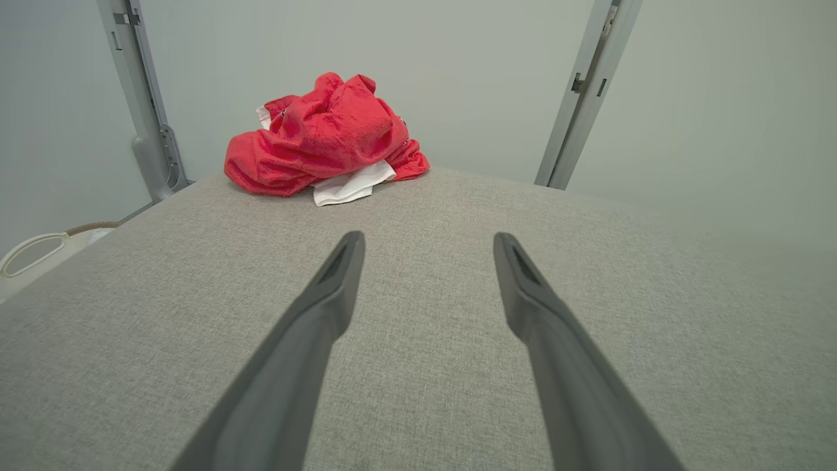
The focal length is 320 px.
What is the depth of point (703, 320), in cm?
25.7
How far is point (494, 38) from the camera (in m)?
0.625
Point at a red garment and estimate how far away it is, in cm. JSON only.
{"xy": [338, 129], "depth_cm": 31.6}
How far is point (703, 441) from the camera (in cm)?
18.1
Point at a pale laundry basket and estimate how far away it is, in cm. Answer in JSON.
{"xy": [74, 239], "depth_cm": 56.7}
